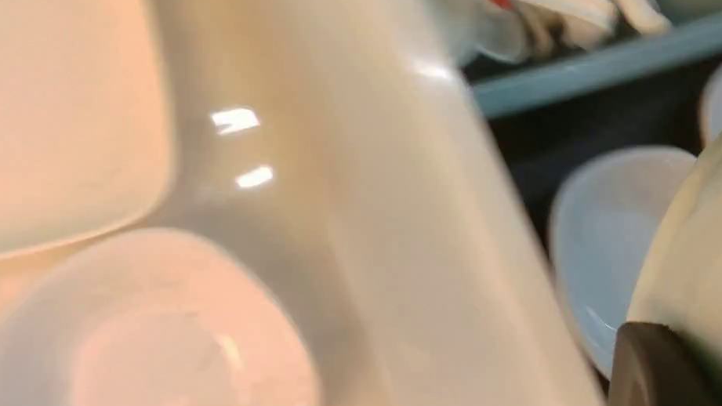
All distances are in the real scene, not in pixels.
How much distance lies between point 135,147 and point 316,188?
85 millimetres

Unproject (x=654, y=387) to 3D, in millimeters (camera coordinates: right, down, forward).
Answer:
(38, 24, 90)

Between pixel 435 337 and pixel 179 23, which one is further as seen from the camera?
pixel 179 23

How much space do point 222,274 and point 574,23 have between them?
20.7cm

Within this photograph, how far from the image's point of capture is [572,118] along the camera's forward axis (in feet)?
1.32

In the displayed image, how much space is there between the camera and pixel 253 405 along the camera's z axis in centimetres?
31.0

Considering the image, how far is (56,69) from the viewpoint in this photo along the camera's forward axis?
1.059 feet

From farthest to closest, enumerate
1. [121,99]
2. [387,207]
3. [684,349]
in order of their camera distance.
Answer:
[121,99] → [387,207] → [684,349]

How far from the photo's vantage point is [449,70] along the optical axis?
0.768 ft

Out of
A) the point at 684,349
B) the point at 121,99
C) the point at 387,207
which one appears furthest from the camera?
the point at 121,99

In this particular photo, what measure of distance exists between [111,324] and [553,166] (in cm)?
24.1

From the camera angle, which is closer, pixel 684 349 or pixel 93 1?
pixel 684 349

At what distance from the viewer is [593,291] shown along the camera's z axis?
0.39m

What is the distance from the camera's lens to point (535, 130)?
39.5cm

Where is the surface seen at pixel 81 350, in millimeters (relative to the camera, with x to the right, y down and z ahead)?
(-114, 60, 302)

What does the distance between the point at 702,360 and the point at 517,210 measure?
14.0 centimetres

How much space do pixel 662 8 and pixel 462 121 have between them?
20.4 centimetres

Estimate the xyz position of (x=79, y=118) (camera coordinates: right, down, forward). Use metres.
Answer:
(-0.123, -0.037, 0.322)

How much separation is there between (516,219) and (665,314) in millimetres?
124

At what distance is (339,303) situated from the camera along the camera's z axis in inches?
13.99

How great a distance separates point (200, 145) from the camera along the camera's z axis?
34.6 cm

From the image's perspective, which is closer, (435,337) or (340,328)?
(435,337)

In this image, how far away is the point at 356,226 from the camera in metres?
0.32
